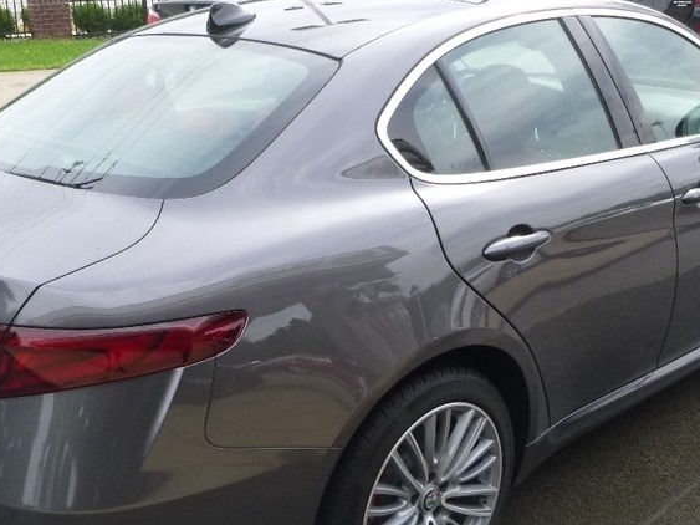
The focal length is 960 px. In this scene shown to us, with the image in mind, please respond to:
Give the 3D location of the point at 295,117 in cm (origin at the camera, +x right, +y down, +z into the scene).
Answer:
(-14, -37, 244)

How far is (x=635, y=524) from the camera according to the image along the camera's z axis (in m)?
3.07

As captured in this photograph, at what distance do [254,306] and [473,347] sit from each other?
0.71 meters

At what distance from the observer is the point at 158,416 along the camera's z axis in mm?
1908

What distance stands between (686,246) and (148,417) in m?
2.04

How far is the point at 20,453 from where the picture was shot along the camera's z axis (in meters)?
1.91

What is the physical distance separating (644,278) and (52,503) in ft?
6.44

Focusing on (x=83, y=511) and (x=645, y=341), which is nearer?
(x=83, y=511)

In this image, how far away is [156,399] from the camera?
1.90 meters

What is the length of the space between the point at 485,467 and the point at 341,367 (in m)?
0.74

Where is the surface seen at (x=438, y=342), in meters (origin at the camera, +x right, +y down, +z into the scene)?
(0.21, 0.19, 2.34)

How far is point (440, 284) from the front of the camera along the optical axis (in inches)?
93.4

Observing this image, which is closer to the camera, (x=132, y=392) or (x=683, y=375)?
(x=132, y=392)

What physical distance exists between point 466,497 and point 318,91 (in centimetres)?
117

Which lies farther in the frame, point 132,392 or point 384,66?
point 384,66

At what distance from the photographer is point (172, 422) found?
1.92 metres

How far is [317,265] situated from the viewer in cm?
216

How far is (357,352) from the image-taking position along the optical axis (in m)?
2.17

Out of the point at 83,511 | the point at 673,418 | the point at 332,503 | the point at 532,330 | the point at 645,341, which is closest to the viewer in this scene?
the point at 83,511

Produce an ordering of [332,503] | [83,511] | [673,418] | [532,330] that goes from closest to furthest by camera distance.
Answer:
[83,511], [332,503], [532,330], [673,418]

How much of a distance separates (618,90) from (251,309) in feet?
5.68

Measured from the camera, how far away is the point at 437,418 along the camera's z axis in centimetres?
246

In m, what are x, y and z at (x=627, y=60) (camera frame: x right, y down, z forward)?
(0.94, -0.68, 3.30)
